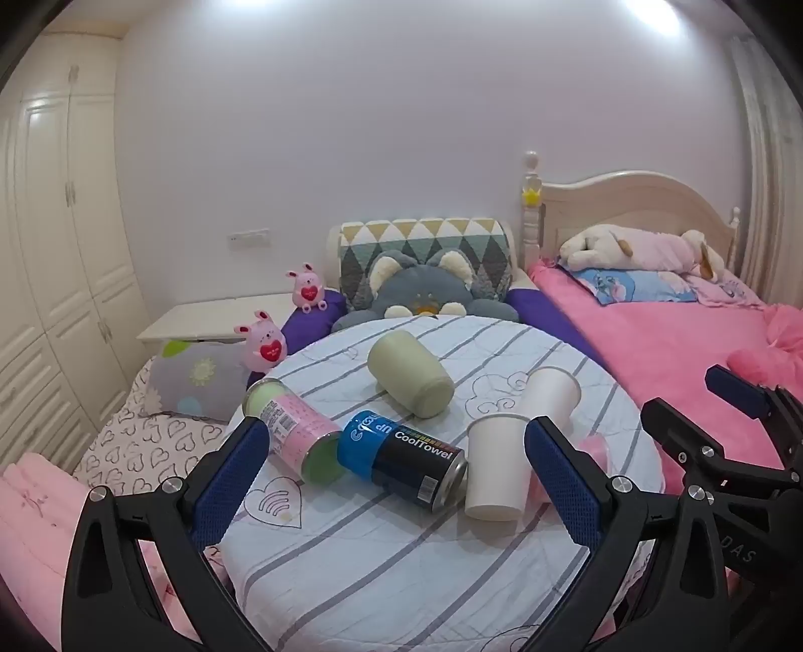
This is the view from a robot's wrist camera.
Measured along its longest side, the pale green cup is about 122 millimetres.
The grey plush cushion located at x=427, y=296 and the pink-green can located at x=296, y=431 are 798 millimetres apart.
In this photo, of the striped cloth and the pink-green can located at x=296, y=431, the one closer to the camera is the striped cloth.
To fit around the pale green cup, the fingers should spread 72 millimetres.
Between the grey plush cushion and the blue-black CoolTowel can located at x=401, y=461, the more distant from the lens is the grey plush cushion.
